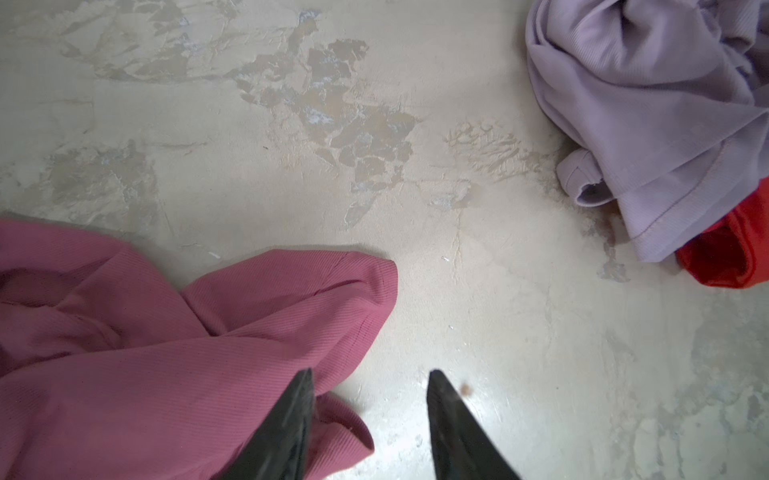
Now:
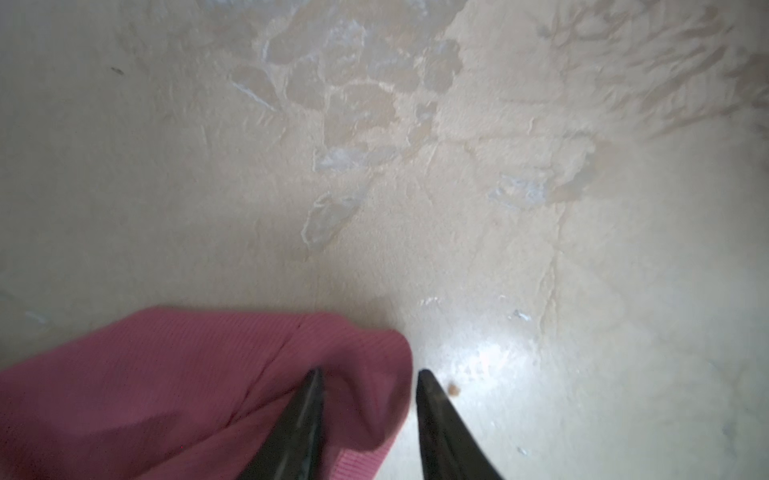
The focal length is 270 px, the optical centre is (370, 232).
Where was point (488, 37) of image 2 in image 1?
[423, 141]
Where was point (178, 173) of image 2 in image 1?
[289, 190]
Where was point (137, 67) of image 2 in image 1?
[274, 146]
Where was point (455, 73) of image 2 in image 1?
[410, 154]
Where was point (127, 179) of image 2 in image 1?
[265, 192]
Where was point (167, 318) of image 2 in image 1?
[283, 252]
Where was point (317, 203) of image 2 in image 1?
[351, 205]
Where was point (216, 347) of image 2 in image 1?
[307, 264]
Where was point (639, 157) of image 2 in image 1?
[490, 190]
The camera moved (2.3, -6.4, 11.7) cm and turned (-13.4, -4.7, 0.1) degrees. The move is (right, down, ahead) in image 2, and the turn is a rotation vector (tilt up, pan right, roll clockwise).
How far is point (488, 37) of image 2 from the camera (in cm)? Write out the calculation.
In image 1: (423, 141)
Lens distortion: small, but non-square pixels can throw off triangulation
Estimated depth ≈ 10.5 cm
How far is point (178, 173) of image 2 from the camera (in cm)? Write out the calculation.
In image 1: (289, 190)
Lens distortion: small
Corrected for the turn = (289, 190) rotated by (13.4, 4.7, -0.1) degrees = (308, 123)
Disparity in x = 308 − 178 = 130 px
Pixels from centre = 308 − 370 = -62 px
Depth = (focal length × move right − pixels from centre × move ahead) ÷ disparity = (270 × 2.3 − (-62) × 11.7) ÷ 130 = (621 − (-725.4)) ÷ 130 = 1346.4 ÷ 130 = 10.4 cm
